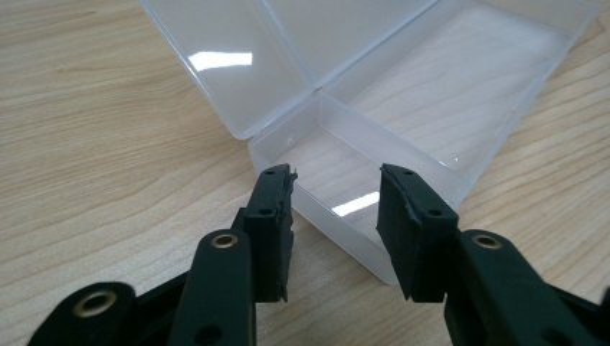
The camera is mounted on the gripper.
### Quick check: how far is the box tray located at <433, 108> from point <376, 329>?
10.1 cm.

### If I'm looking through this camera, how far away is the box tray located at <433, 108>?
14.8 cm.

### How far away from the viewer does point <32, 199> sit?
12.5 cm.

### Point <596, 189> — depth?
13.3 cm.

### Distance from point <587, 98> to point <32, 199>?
26.8 cm.

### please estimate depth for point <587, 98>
16.5 cm.

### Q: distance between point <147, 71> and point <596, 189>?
22.5 cm.

